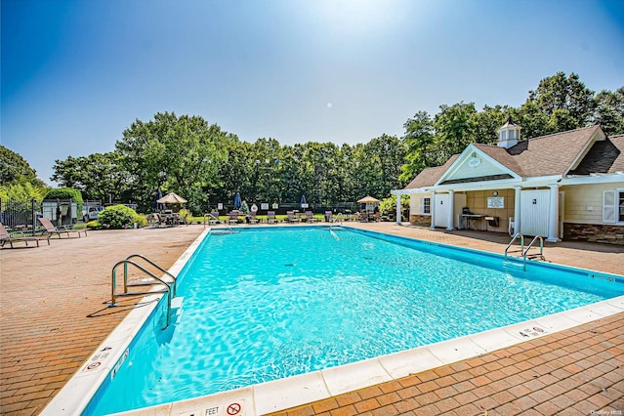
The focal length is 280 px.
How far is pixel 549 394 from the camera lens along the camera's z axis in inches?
86.1

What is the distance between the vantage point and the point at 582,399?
6.93 feet

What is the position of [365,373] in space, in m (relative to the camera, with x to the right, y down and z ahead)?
(0.48, 1.47, 2.47)

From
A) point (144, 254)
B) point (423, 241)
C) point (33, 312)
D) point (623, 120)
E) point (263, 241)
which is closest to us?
point (33, 312)

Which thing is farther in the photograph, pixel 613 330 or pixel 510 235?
pixel 510 235

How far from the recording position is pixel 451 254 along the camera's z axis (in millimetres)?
9359

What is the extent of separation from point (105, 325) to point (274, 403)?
2612mm

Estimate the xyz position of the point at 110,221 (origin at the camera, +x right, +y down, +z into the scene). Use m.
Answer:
(-11.14, 0.73, 15.42)

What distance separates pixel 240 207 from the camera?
2448 centimetres

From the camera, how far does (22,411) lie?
1.98m

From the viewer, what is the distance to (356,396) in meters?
2.15

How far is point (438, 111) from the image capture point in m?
28.5

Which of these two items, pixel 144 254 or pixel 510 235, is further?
pixel 510 235

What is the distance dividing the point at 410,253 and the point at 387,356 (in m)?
7.81

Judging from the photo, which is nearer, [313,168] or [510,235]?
[510,235]

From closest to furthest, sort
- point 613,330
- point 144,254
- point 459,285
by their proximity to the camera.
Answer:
point 613,330
point 459,285
point 144,254

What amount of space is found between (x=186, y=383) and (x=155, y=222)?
55.9ft

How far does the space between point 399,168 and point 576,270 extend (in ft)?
91.6

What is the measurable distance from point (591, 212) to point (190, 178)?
2751 cm

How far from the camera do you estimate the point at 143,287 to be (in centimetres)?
495

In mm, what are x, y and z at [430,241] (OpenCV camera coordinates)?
(4497, 1281, 10546)

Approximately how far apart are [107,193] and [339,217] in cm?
2985

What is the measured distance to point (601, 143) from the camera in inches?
459
